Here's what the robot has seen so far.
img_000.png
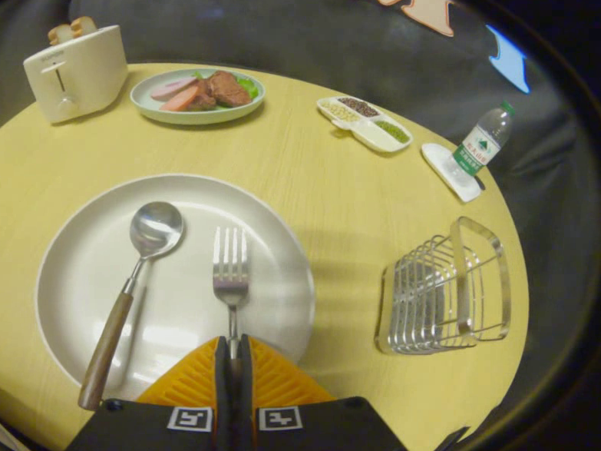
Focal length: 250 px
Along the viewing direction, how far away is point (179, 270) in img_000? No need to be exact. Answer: Close to 18 cm.
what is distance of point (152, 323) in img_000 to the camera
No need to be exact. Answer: It's roughly 15 cm from the lens.
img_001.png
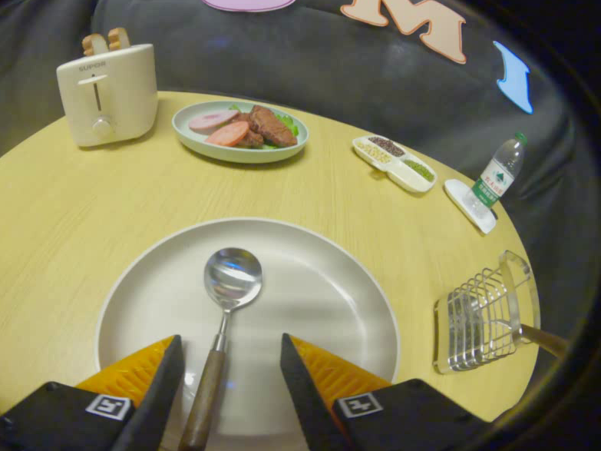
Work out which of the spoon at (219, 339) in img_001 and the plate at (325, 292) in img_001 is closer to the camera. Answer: The nearer one is the spoon.
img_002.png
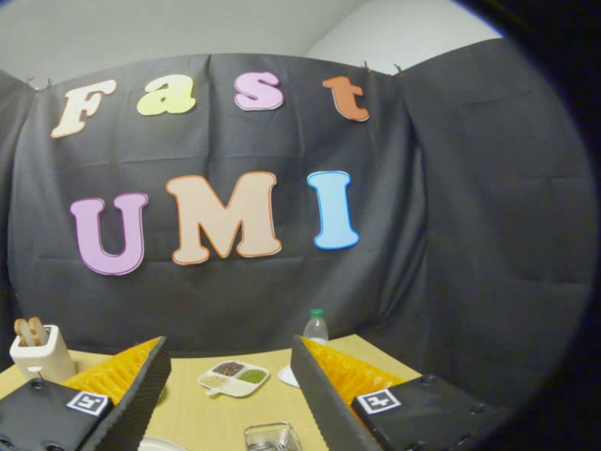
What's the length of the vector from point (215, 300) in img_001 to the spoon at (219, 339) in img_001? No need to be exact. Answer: Straight line: 4 cm.
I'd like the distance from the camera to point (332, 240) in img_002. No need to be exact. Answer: Depth: 85 cm.
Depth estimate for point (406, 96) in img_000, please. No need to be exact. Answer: About 52 cm.
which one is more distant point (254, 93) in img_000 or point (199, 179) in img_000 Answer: My answer is point (254, 93) in img_000.
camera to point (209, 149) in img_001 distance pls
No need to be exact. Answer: 29 cm or so.
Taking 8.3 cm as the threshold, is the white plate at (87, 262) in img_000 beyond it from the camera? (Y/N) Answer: Y.
